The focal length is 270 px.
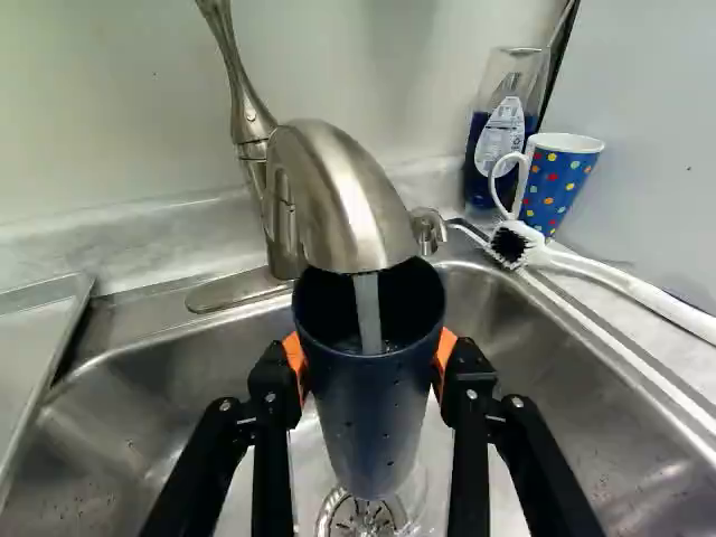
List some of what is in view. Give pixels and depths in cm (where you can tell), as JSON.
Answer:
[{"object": "drain", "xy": [360, 517]}, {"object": "white-handled brush", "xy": [611, 275], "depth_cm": 33.9}, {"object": "soap bottle", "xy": [501, 133], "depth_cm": 38.7}, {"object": "faucet", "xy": [336, 207], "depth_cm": 11.3}, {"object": "dark blue cup", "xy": [371, 415]}, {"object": "dotted blue mug", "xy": [558, 178], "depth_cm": 34.5}]

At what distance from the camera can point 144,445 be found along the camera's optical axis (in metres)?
0.32

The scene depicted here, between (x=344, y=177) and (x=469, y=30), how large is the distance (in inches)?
16.34

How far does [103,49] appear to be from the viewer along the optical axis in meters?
0.25

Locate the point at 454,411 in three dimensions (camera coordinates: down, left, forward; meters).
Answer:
(0.061, -0.039, 0.123)

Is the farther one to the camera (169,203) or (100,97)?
(169,203)

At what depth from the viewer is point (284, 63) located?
1.029ft

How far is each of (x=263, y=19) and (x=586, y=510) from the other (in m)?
0.45

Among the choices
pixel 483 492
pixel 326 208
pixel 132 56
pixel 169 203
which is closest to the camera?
pixel 483 492

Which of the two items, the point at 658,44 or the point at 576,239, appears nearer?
the point at 658,44

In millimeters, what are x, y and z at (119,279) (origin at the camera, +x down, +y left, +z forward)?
(0, 335, 354)

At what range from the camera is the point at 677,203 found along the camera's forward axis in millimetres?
294

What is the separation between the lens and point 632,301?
33.0 cm

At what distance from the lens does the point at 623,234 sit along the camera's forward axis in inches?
13.81

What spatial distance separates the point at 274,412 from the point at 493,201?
45.0 cm

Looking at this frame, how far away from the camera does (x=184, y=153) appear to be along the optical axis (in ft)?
1.08

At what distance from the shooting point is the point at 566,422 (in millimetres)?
325

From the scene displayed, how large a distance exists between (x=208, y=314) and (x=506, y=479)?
1.419ft
